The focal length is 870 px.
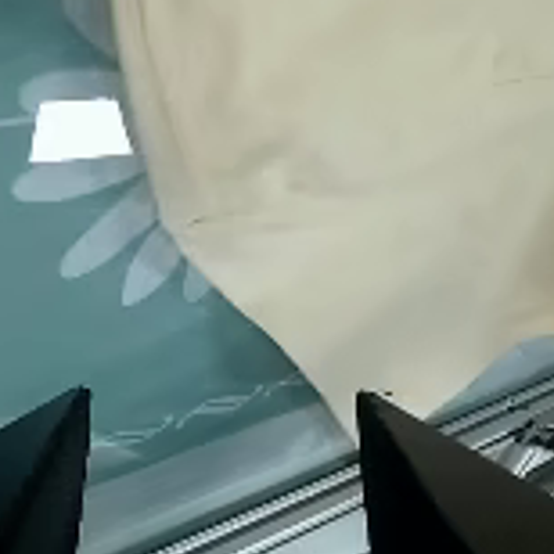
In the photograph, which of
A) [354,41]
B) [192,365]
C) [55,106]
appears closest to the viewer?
[55,106]

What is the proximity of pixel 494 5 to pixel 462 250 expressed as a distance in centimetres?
9.2

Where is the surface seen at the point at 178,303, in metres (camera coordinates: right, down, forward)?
(-0.027, 0.007, 0.232)

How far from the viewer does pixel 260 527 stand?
1.137 feet

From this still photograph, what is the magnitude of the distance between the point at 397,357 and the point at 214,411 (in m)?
0.075

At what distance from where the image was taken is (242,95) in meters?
0.195

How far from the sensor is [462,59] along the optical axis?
0.768 ft

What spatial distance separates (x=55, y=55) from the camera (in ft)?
0.529

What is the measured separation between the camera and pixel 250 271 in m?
0.238

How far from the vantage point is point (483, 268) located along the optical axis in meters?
0.311

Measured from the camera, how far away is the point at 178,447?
0.923ft

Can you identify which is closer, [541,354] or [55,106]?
[55,106]

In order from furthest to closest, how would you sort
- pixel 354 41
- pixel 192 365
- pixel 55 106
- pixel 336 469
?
1. pixel 336 469
2. pixel 192 365
3. pixel 354 41
4. pixel 55 106

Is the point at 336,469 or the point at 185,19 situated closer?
the point at 185,19

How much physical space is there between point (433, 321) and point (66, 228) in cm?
16.3

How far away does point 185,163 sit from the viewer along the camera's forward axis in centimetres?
19.9

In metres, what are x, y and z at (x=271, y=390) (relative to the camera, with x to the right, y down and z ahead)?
(-0.002, 0.038, 0.293)

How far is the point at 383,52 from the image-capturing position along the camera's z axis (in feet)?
0.709

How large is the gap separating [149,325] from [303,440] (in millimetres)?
123

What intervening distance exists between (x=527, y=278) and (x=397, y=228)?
87 mm

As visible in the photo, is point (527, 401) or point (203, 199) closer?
point (203, 199)

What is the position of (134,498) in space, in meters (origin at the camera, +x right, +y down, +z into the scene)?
(-0.047, 0.074, 0.286)

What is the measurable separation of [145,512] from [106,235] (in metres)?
0.133
